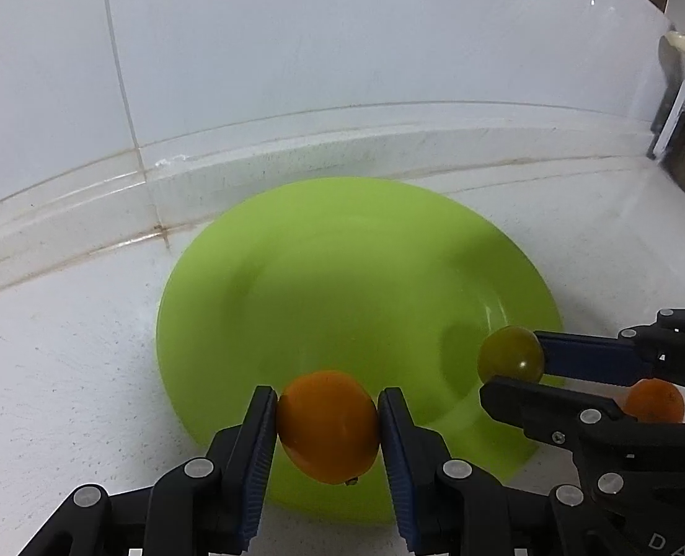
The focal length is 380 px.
As the crow flies, the lime green plate at (x=306, y=251) to point (x=328, y=111) is 10.6 centimeters.
Looking through the camera, point (x=15, y=413) is about 14.4 centimeters away.
Relative to the camera, the lime green plate at (x=306, y=251) sits at a depth of 22.9 centimeters.
Looking through the camera, point (x=328, y=111) is about 25.3 centimeters away.
Straight-line distance, point (x=444, y=367) to point (x=124, y=116): 23.4 centimeters.
The z-distance from the camera to point (x=274, y=273) is 21.6 centimeters.
Of point (x=444, y=367) and point (x=294, y=253), the camera is farther from point (x=294, y=253).
From the viewpoint of this photo, point (x=124, y=116) is 19.1 centimeters away.
